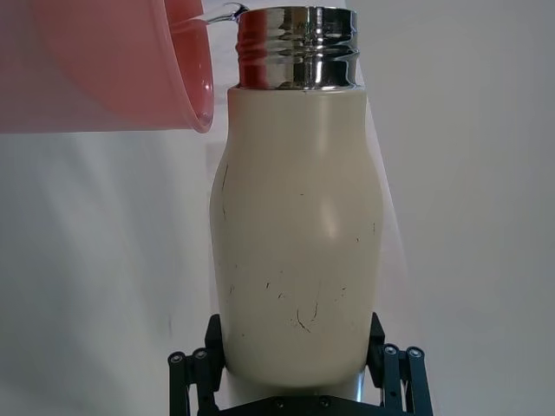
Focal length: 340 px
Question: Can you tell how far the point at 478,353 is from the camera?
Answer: Roughly 604 mm from the viewpoint.

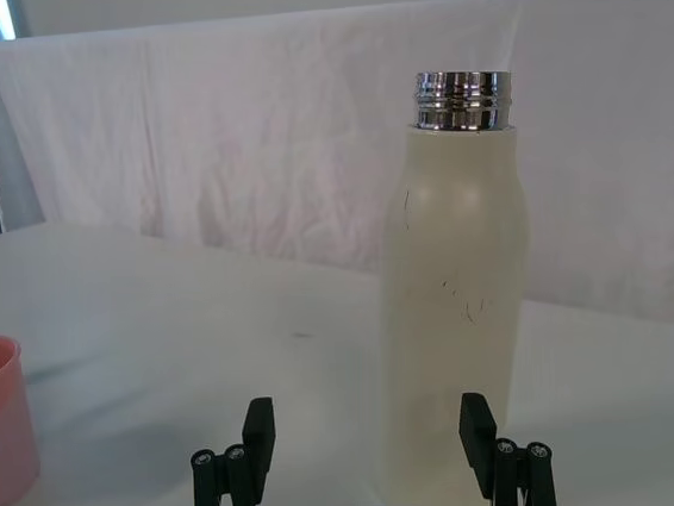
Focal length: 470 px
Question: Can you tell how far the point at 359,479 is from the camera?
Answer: Roughly 276 mm from the viewpoint.

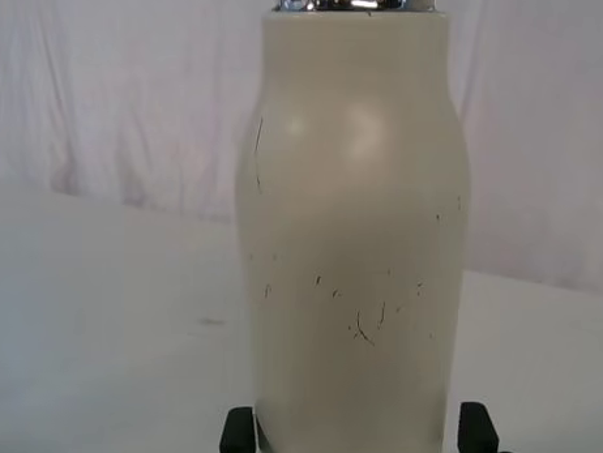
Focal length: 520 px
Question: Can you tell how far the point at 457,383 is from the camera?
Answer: Roughly 303 mm from the viewpoint.

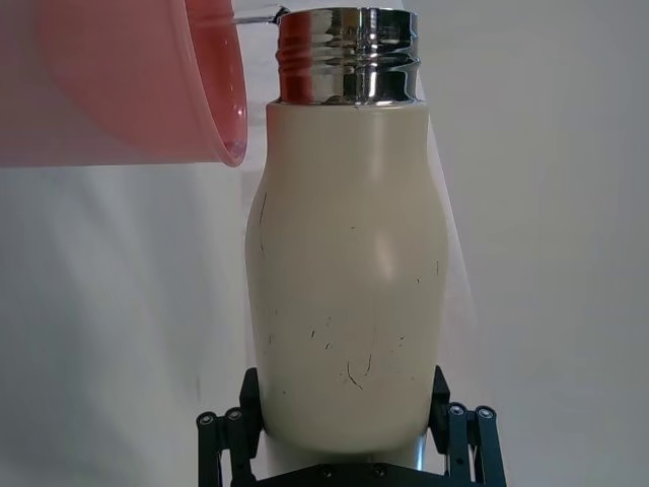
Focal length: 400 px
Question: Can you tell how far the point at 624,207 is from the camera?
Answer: Roughly 589 mm from the viewpoint.

